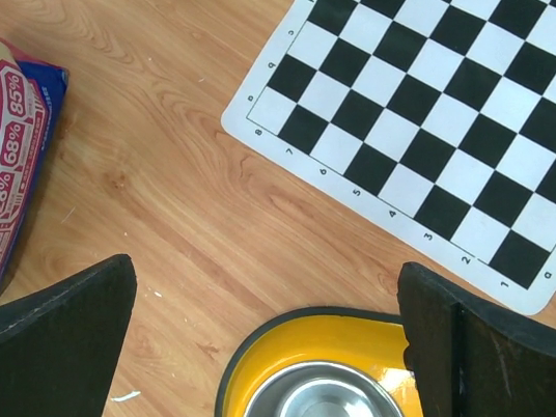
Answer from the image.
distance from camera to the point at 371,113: 41 cm
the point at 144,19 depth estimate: 47 cm
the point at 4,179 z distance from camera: 41 cm
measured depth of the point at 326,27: 43 cm
